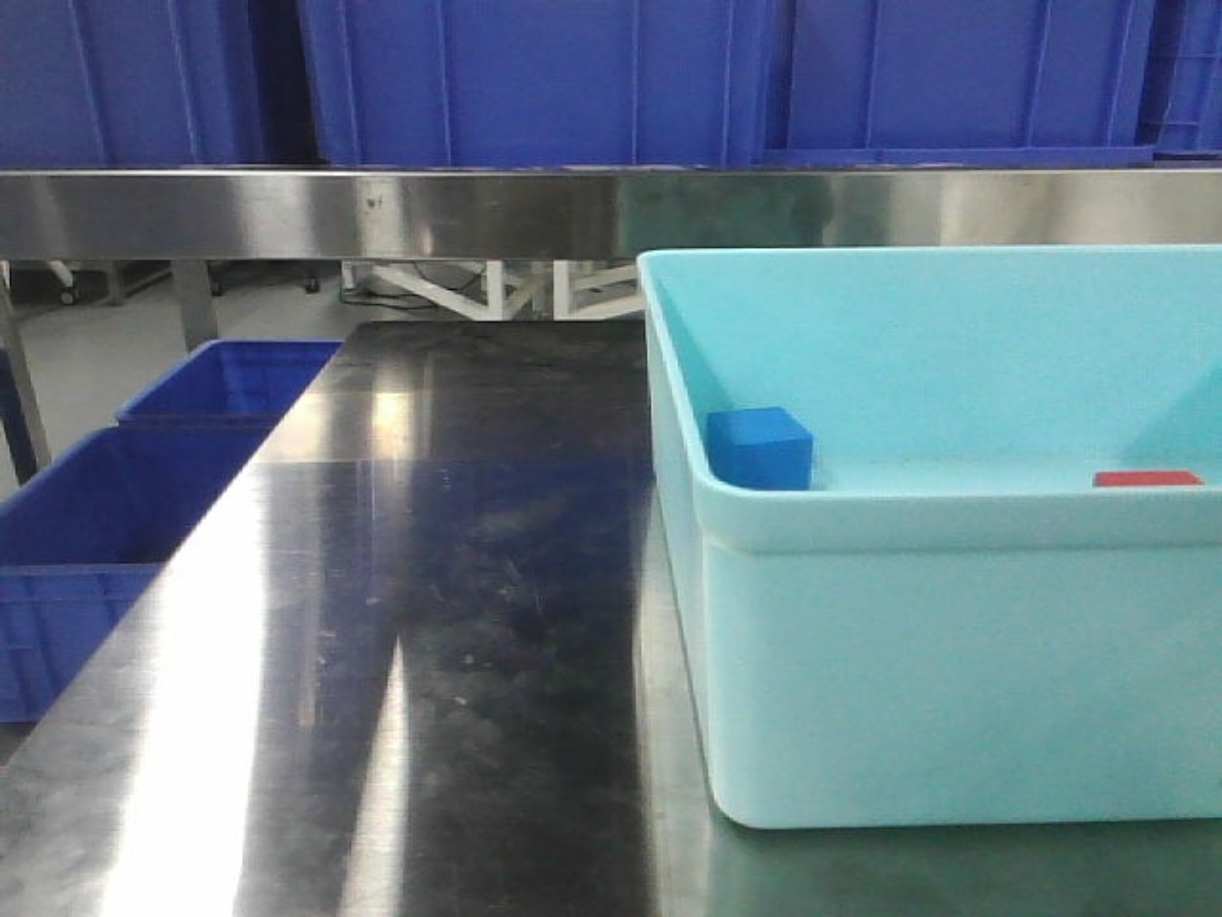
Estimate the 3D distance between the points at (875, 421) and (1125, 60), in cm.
56.7
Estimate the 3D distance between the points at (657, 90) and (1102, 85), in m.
0.391
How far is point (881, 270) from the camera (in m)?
0.417
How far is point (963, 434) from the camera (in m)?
0.443
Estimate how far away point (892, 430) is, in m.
0.439
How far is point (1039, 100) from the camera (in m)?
0.798
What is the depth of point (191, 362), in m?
1.380
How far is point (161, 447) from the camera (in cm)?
111.6
